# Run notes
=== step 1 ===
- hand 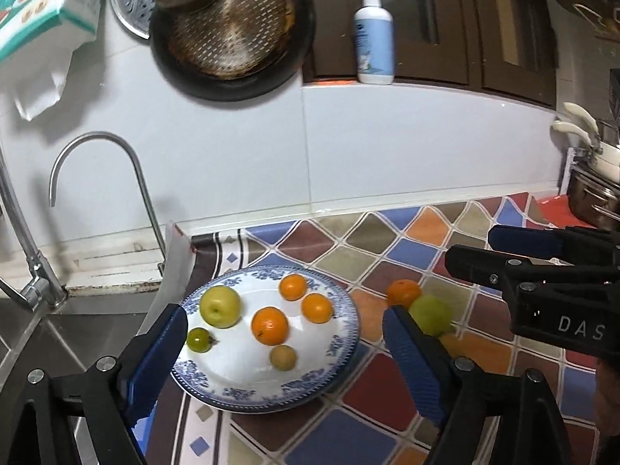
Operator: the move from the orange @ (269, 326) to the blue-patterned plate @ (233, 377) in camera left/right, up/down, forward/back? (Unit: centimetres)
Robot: left 3.5 / down 4.9 / back 2.1
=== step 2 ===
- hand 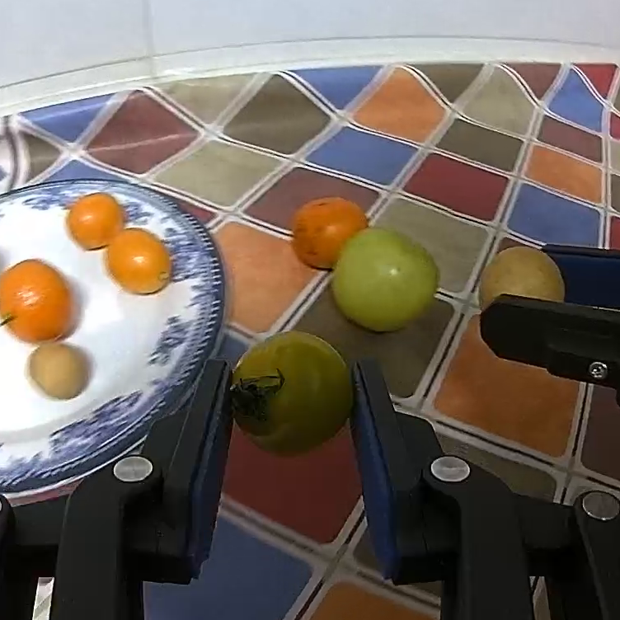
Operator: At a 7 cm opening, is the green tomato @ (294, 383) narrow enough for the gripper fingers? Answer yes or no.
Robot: Yes.
